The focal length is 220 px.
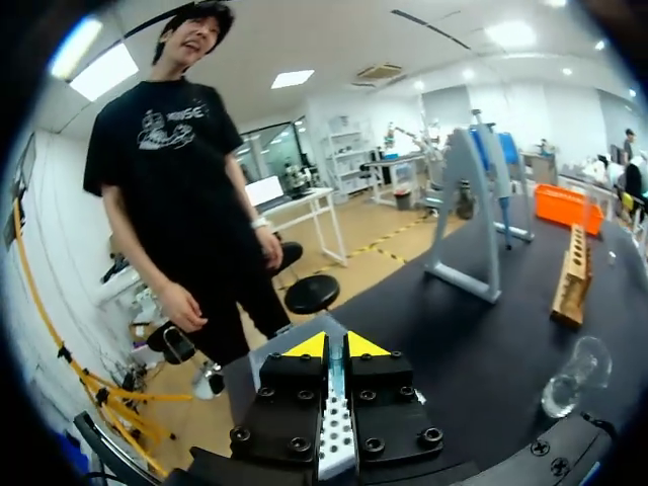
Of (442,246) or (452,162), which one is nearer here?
(452,162)

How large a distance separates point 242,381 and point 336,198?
423.2 centimetres

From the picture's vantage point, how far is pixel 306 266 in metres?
2.255

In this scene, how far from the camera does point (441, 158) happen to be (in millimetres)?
2618

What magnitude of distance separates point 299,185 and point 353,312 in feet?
5.582

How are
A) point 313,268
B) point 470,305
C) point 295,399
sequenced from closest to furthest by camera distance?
point 295,399, point 470,305, point 313,268

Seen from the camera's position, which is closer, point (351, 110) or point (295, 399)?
point (295, 399)

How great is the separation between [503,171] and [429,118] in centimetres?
650.3

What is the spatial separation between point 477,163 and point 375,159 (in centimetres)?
517.6

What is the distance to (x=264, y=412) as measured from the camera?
57mm

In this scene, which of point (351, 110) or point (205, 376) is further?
point (351, 110)

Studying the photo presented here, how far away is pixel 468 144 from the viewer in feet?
0.746

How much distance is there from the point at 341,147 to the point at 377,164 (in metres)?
1.741

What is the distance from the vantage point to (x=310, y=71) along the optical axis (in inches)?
101.12

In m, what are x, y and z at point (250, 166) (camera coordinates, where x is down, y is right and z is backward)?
(-2.262, -2.176, -4.986)

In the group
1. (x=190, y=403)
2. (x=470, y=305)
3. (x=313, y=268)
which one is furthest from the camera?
(x=313, y=268)

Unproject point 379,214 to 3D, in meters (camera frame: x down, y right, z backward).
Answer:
(-0.592, 0.679, -3.167)

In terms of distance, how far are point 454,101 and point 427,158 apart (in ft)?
11.452

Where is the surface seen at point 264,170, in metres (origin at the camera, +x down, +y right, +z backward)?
(-2.171, -1.819, -5.146)

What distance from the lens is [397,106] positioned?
4.681 m

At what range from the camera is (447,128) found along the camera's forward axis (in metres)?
4.598

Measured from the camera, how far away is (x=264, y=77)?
2411 millimetres

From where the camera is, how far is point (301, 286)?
1237 mm
